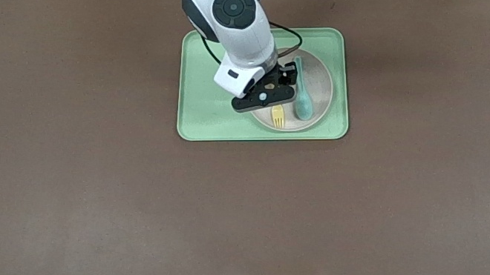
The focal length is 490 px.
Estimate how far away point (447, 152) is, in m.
1.069
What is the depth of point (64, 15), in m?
1.213
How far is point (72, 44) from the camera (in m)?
1.189
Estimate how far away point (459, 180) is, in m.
1.046
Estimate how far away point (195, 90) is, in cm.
113.1
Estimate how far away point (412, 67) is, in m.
1.143
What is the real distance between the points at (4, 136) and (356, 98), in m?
0.801
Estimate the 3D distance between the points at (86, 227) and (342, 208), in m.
0.540
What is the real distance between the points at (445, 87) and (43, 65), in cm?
94.2
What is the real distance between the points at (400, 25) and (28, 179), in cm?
91.8
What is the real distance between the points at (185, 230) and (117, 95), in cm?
34.5
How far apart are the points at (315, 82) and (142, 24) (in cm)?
44.7
